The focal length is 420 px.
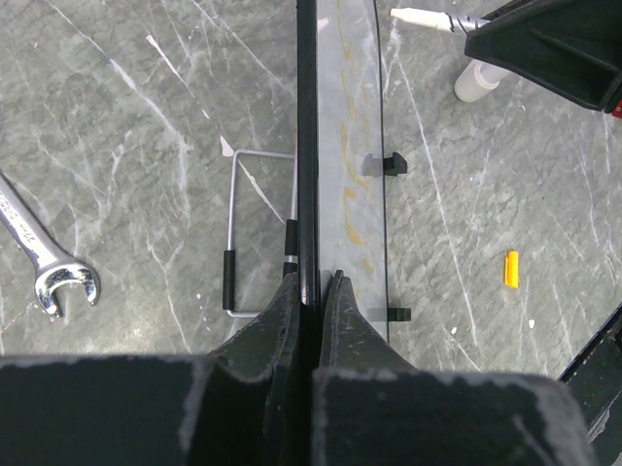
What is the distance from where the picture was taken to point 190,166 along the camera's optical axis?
1.265 feet

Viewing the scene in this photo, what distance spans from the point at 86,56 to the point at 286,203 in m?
0.214

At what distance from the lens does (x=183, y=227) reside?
0.377 m

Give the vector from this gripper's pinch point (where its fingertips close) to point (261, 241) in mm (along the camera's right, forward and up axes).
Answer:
(-49, 246, 11)

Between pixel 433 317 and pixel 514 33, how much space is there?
29.5cm

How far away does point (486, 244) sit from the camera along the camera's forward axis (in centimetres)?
46.4

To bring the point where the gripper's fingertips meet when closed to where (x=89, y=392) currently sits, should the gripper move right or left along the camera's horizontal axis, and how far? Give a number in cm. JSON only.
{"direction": "left", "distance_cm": 2.2}

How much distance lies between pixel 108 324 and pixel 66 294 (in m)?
0.040

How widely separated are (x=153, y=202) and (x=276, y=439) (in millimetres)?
340

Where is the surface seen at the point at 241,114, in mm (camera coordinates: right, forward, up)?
(-65, 405, 113)

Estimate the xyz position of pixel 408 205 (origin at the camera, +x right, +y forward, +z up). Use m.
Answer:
(0.105, 0.443, 0.029)

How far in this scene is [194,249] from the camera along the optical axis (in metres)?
0.377

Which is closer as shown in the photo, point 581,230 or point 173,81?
point 173,81

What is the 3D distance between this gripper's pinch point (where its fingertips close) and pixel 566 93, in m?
0.172

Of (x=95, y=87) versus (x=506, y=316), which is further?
(x=506, y=316)

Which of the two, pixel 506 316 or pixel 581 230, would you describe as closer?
pixel 506 316

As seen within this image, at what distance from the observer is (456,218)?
0.458 metres

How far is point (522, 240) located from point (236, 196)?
0.332m

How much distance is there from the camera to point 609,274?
1.678 feet

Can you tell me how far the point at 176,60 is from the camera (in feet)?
1.292

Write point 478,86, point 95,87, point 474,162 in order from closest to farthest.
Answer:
point 95,87 → point 478,86 → point 474,162

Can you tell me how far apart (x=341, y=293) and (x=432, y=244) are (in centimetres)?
34.5

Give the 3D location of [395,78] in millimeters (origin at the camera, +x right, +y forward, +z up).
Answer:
(93, 459, 171)

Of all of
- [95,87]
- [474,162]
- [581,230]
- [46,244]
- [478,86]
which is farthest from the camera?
[581,230]

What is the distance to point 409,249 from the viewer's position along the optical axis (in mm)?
436

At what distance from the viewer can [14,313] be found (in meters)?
0.335

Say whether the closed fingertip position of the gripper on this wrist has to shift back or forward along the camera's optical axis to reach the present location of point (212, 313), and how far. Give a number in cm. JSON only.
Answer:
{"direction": "forward", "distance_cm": 22.5}
